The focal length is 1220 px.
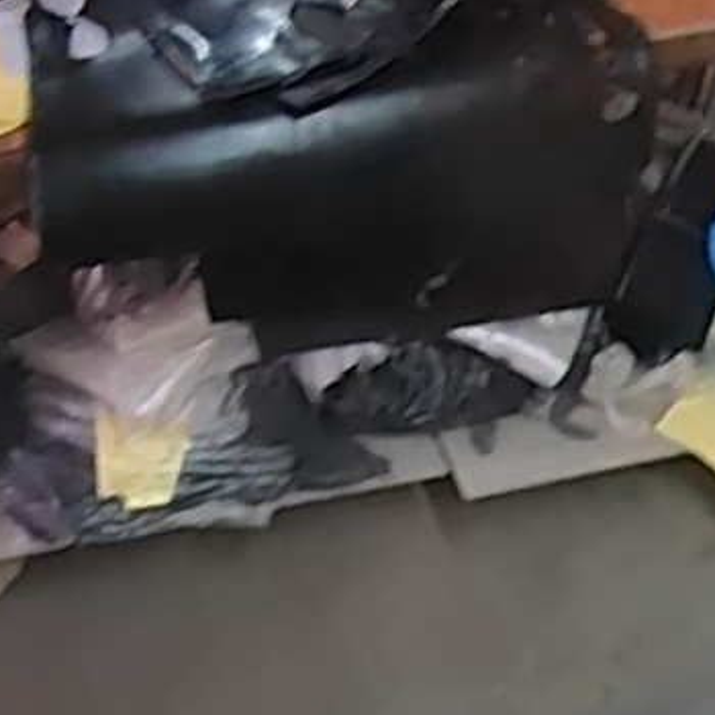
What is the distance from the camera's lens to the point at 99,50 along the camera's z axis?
1148mm

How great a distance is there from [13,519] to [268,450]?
0.309 metres

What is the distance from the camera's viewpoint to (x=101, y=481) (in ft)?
4.618

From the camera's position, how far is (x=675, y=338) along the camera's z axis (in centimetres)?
159.7

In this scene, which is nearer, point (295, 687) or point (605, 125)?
point (605, 125)

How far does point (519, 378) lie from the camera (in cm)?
155.3

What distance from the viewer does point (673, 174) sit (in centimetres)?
166.5

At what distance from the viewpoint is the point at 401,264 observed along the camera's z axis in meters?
1.323

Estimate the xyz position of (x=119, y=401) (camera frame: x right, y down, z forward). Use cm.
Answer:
(-27.6, 5.2, 141.0)

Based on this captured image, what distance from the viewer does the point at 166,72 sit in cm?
110.5

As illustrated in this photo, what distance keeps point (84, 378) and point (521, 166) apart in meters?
0.573

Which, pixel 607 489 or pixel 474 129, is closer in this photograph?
pixel 474 129

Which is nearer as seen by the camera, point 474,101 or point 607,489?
point 474,101

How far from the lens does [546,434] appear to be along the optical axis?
154.5cm

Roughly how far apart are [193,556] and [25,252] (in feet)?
1.392

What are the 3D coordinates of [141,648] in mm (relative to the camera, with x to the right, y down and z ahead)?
(-265, 351, 1521)

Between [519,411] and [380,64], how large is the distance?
0.591 m

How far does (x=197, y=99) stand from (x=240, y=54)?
0.224 feet

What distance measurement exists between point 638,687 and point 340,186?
0.735 metres

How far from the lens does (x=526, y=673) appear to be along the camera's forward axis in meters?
1.509

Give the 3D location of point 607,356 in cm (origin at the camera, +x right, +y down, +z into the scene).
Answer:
(30.7, -0.6, 158.7)
